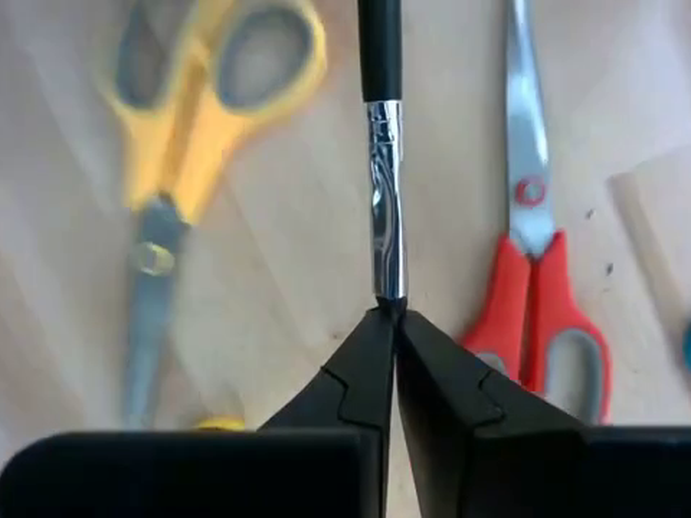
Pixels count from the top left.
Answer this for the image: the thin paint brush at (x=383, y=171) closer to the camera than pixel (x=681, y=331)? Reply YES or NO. YES
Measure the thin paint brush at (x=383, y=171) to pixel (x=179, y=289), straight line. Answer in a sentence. The vector from the thin paint brush at (x=383, y=171) to pixel (x=179, y=289) has a length of 11.1 centimetres.
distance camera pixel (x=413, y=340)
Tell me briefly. The photo places pixel (x=413, y=340) at a depth of 8.7 centimetres.
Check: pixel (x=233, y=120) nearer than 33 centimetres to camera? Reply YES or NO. YES
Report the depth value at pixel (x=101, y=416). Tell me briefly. The camera is separated from pixel (x=101, y=416) by 18.5 centimetres.
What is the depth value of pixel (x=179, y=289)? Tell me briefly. The photo places pixel (x=179, y=289) at a depth of 18.0 centimetres.
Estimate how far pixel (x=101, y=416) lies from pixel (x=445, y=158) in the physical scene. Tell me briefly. The straight-line distance between pixel (x=445, y=158) and pixel (x=101, y=416) is 16.6 centimetres.
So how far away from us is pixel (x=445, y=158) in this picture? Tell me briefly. Pixel (x=445, y=158) appears at a camera distance of 17.5 centimetres.
